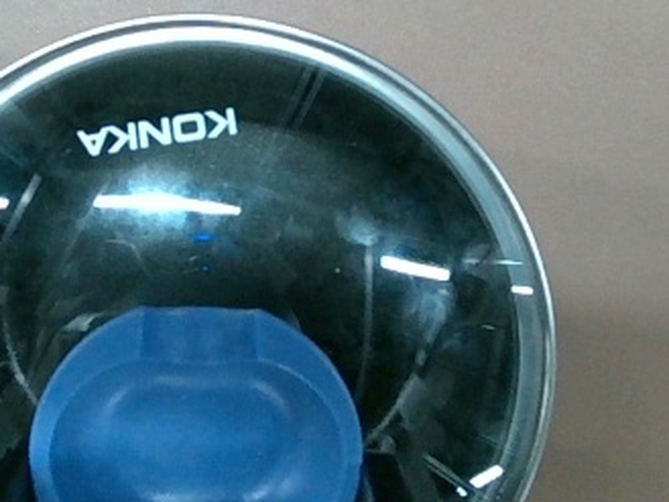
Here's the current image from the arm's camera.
Question: What depth would a depth sensor at the camera report for the spot at x=525, y=102, in centimeters?
Answer: Roughly 27.9cm from the viewpoint.

Question: What depth would a depth sensor at the camera report for the spot at x=611, y=244, in centimeters?
Answer: Roughly 29.1cm from the viewpoint.

Question: What depth would a depth sensor at the camera report for the spot at x=249, y=389, in centimeters?
Answer: Roughly 13.6cm from the viewpoint.

Question: What depth would a depth sensor at the camera report for the spot at x=151, y=88, in centimeters?
Answer: Roughly 17.2cm from the viewpoint.

Question: What depth would a depth sensor at the camera report for the spot at x=560, y=218, in centimeters?
Answer: Roughly 28.7cm from the viewpoint.

Question: What depth would a depth sensor at the camera report for the spot at x=460, y=472, in centimeters?
Answer: Roughly 19.1cm from the viewpoint.

